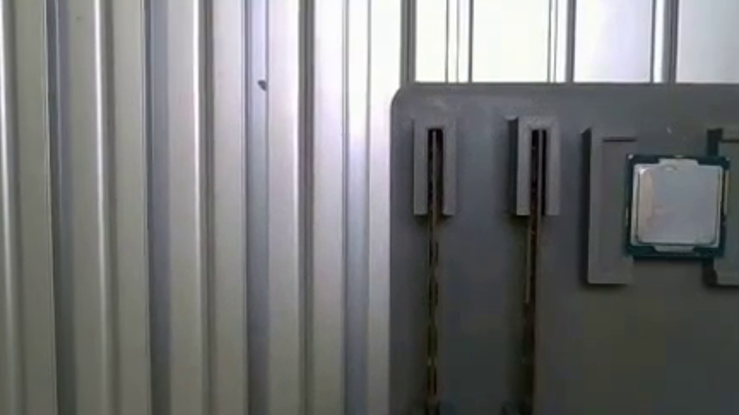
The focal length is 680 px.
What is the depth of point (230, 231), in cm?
26.9
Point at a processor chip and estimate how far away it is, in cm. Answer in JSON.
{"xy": [678, 190], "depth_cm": 24.3}
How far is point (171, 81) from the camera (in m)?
0.27
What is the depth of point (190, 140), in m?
0.27
